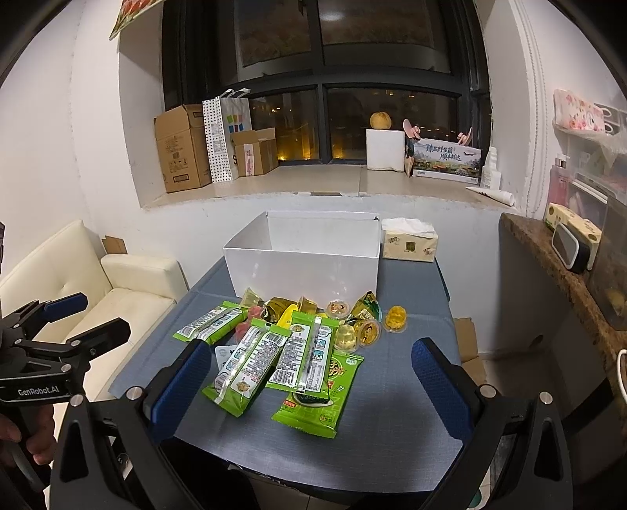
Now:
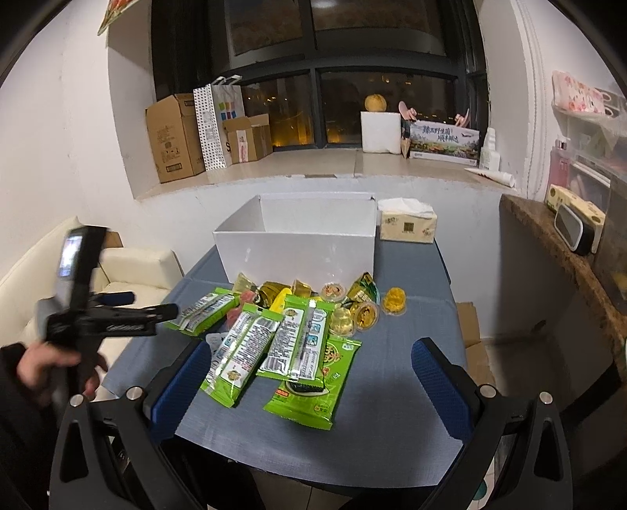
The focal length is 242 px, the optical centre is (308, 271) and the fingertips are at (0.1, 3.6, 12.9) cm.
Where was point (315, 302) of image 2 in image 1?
[321, 318]
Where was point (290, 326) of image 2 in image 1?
[297, 341]
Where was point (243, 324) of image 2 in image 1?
[252, 338]
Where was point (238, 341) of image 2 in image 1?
[247, 354]
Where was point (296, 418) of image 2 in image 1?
[302, 427]
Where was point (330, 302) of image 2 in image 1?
[335, 319]
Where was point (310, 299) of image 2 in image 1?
[316, 315]
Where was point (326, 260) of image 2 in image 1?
[331, 278]
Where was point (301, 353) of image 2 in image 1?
[307, 367]
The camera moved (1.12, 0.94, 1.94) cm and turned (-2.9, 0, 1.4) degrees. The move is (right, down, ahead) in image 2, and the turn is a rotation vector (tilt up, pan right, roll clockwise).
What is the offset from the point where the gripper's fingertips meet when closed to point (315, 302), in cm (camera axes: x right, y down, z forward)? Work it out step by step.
Match in image 1: (321, 318)
Lens distortion: small
Without the rotation = (321, 318) rotated by (2.9, 0, -1.4) degrees = (322, 305)
Parallax in x = 322 − 315 = 7 px, too small to triangulate
Depth by eye ≈ 37.8 cm
Right of the camera = (x − centre x) × depth / focal length = (315 − 308) × 37.8 / 242 = 1.1 cm
Down from the camera = (y − centre y) × depth / focal length = (302 − 271) × 37.8 / 242 = 4.8 cm
From the fingertips = (right, down, depth) − fingertips = (1.1, 4.8, 37.8) − (0.1, 3.6, 12.9) = (1.0, 1.2, 24.9) cm
Would the fingertips close on that exact spot? no
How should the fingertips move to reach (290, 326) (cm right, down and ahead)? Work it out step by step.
Match in image 1: (297, 341)
Lens distortion: small
Without the rotation = (297, 341) rotated by (2.9, 0, -1.4) degrees = (299, 328)
Parallax in x = 299 − 290 = 9 px, too small to triangulate
Depth by eye ≈ 32.5 cm
Right of the camera ≈ -2.6 cm
Down from the camera ≈ 7.6 cm
From the fingertips = (right, down, depth) − fingertips = (-2.6, 7.6, 32.5) − (0.1, 3.6, 12.9) = (-2.7, 4.0, 19.6) cm
Would the fingertips close on that exact spot? no
